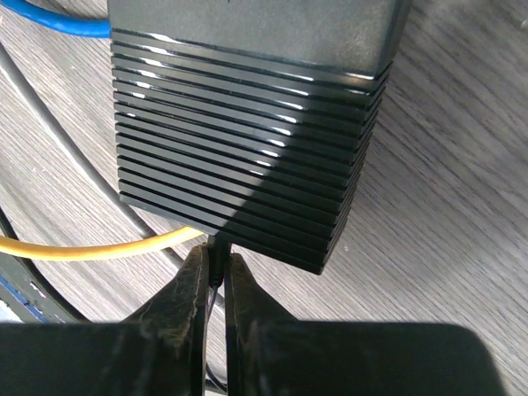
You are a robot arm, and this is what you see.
How far must the arm move sideways so the gripper is aligned with the black power adapter seen at (x=251, y=77)? Use a full sentence. Answer: Lining my fingers up with the black power adapter seen at (x=251, y=77) takes a sideways move of 0.3 in right.
From where this photo was taken, how far away is the black power adapter seen at (x=251, y=77)? Use a full sentence. Answer: The camera sees the black power adapter seen at (x=251, y=77) at a depth of 3.4 in.
